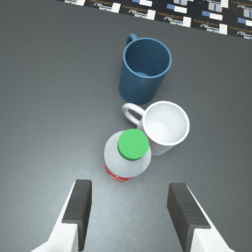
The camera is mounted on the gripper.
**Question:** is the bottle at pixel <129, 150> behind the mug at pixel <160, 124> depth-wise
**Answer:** No

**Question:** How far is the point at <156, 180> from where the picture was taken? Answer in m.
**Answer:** 0.334 m

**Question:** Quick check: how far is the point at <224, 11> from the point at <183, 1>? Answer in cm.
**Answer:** 35.5 cm

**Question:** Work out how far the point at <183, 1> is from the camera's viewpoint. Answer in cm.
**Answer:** 172.7 cm

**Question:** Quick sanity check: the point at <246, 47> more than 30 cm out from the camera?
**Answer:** Yes

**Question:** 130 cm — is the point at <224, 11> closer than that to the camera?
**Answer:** No

